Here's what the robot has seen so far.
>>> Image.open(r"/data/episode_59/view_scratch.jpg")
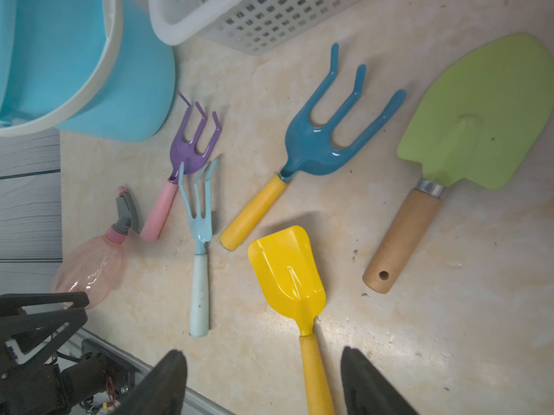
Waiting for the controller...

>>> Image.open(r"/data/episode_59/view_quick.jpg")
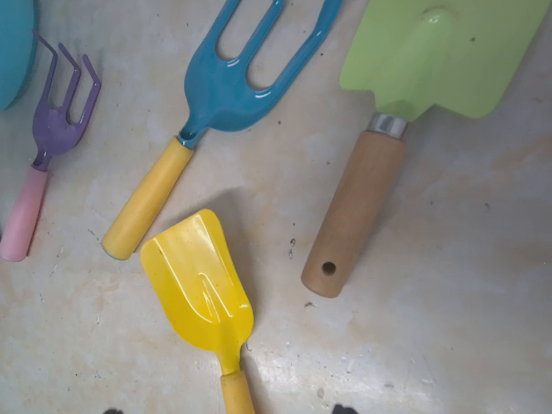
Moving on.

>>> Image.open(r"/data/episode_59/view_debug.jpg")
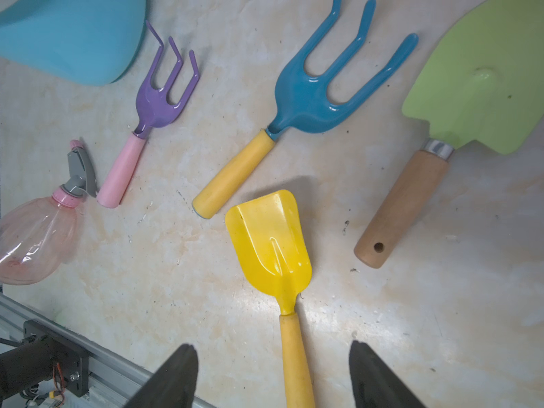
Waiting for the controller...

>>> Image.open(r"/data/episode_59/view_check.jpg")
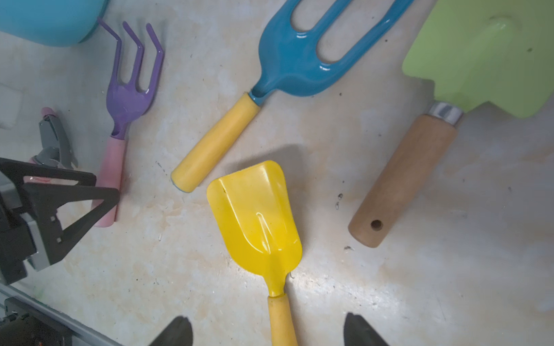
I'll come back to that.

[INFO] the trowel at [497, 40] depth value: 12.9 cm
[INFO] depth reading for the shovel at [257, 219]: 18.5 cm
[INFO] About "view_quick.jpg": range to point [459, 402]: 15.6 cm
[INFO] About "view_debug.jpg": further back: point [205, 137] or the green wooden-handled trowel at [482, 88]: Point [205, 137]
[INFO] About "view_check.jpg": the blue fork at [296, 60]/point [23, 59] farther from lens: Point [23, 59]
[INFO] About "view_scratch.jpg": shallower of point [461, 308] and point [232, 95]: Point [461, 308]
